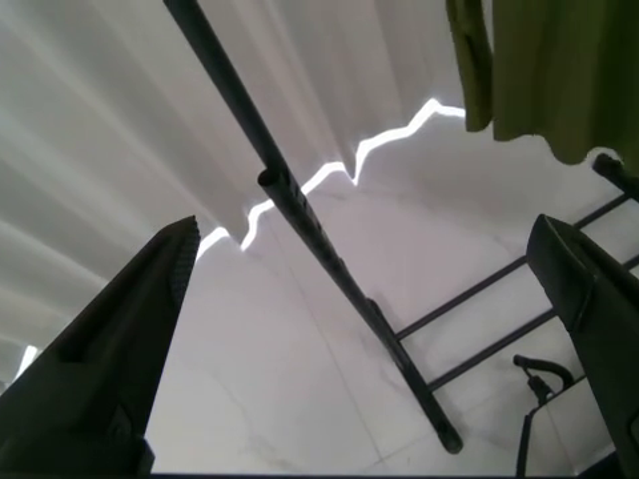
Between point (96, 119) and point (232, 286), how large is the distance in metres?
0.586

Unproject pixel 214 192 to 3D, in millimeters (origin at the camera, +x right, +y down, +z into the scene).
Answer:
(-308, -140, 1283)

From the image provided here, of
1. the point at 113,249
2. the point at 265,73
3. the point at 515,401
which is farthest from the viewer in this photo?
the point at 113,249

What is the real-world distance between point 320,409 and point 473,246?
0.568 metres

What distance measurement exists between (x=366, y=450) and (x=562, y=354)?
0.481 metres

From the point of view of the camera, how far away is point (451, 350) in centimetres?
101.1

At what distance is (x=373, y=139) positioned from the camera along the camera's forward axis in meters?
1.384

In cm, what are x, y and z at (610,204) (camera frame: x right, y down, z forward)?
(72.6, -8.8, 105.0)

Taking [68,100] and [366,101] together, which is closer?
[68,100]

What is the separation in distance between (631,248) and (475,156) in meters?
0.467

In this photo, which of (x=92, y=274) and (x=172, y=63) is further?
(x=92, y=274)

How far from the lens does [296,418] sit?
1052 millimetres

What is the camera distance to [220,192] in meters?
1.295

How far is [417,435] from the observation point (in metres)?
0.943

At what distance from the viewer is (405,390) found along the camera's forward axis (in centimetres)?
100.1

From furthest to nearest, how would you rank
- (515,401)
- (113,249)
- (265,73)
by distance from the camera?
(113,249) → (265,73) → (515,401)

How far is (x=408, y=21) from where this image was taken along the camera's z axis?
3.686ft

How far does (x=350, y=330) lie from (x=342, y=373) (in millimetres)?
111

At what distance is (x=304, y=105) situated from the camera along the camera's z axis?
3.947 feet

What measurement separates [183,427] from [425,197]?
3.015ft

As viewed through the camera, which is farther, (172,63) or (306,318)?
(306,318)

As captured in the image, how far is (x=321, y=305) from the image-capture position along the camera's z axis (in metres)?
1.189

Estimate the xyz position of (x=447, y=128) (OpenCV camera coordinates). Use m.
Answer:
(0.403, -0.348, 1.339)
